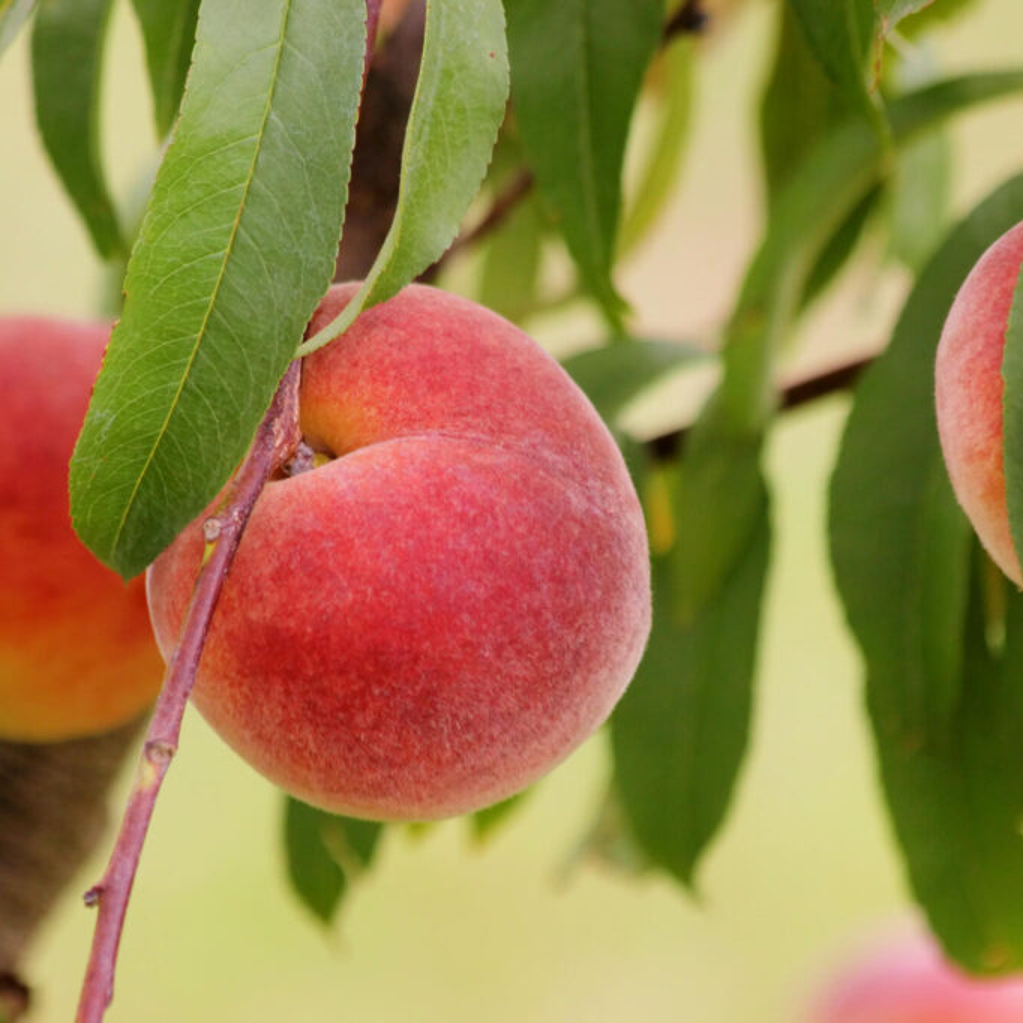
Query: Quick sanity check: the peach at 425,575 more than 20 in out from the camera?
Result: no
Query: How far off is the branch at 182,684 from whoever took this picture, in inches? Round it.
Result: 12 in
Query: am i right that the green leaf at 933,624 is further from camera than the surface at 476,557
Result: yes
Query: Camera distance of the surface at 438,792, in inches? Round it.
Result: 13 in
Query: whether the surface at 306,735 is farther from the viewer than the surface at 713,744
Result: no
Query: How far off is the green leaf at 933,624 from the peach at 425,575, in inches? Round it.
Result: 7 in
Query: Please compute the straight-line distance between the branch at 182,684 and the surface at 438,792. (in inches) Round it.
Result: 2 in
